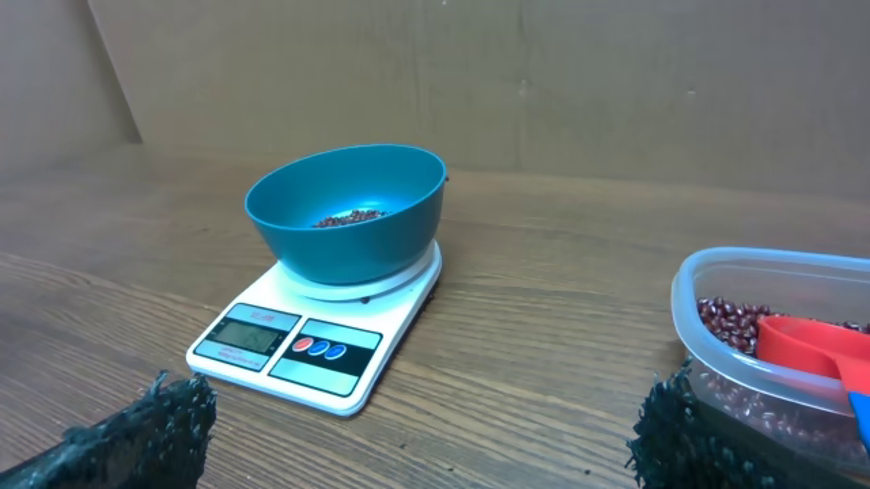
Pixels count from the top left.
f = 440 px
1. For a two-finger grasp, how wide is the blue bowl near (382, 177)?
About 139 mm.
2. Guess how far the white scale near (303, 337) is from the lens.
About 336 mm.
